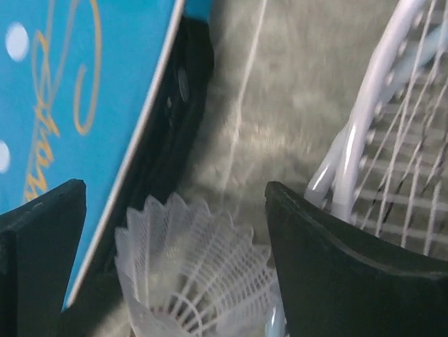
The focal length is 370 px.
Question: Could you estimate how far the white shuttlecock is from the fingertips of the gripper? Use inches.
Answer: 2.0 in

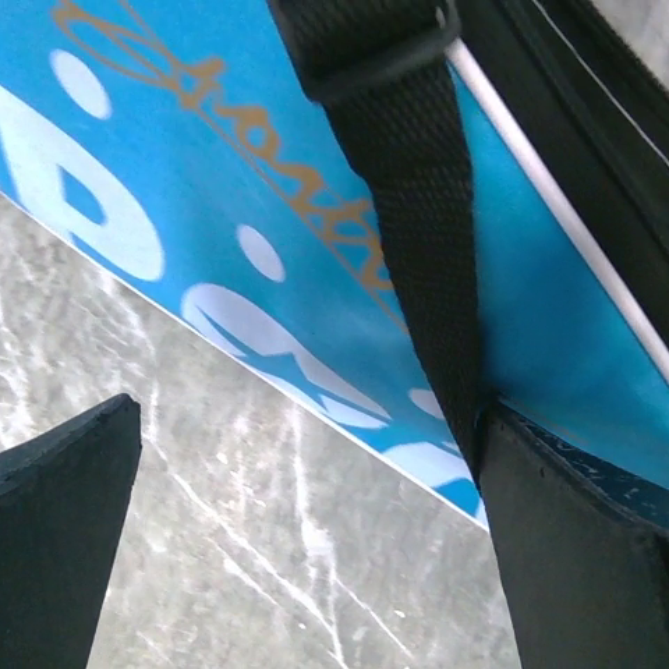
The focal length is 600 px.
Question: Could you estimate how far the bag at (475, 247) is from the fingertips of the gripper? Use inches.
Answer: 2.5 in

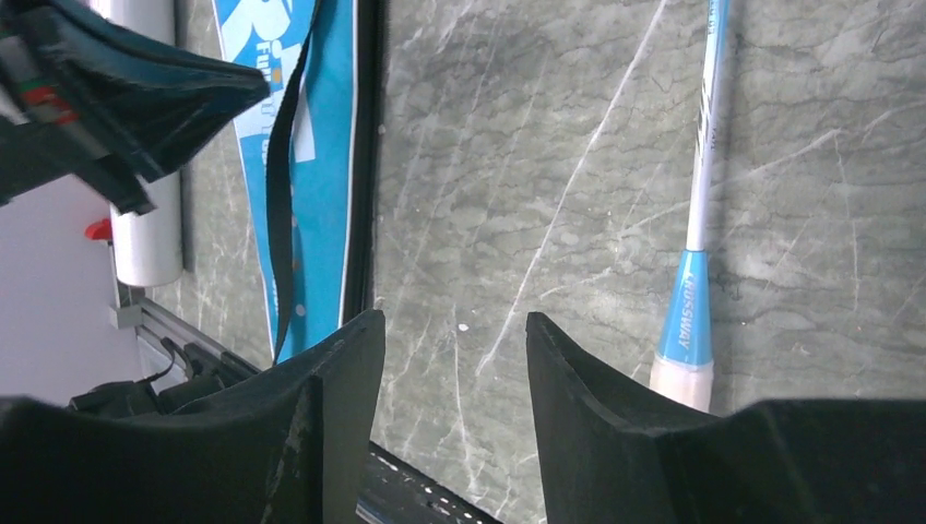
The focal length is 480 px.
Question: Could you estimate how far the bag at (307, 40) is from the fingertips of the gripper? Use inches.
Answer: 10.5 in

